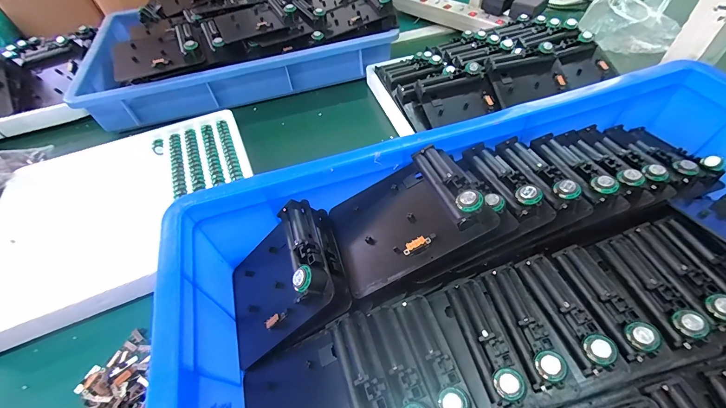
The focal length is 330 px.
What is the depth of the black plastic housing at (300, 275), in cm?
31.1
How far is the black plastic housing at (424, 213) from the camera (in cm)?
29.7
